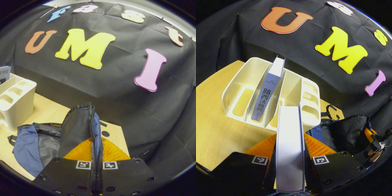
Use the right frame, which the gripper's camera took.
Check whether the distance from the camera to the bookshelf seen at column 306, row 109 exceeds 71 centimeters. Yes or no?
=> No.
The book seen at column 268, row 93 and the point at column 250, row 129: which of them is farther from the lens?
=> The point at column 250, row 129.
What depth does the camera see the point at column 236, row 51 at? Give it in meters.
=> 0.459 meters.
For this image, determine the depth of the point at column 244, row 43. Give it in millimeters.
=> 414 millimeters.
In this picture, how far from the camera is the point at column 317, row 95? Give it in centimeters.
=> 36.9 centimeters.
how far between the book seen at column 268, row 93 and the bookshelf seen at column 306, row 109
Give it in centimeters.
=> 17.3 centimeters.
